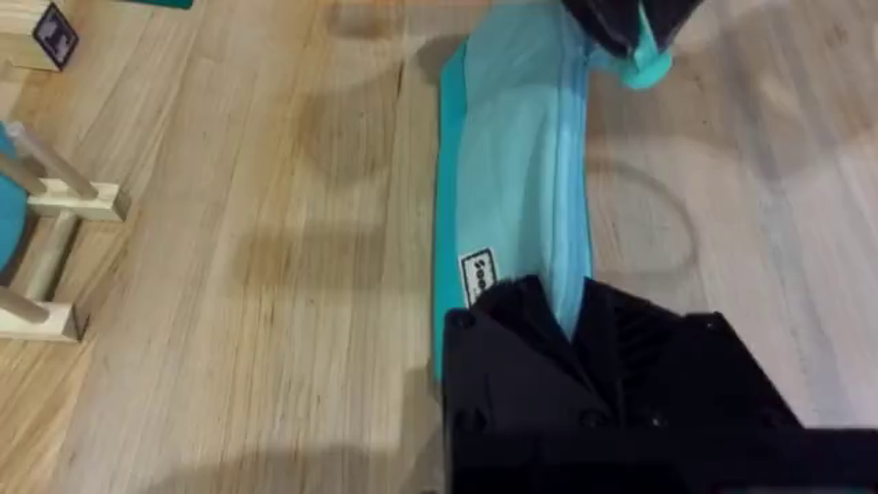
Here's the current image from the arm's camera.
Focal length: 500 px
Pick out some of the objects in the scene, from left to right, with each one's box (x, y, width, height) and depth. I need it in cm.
wooden block: [0, 302, 80, 41]; 23.1 cm
wooden block: [27, 178, 101, 43]; 26.0 cm

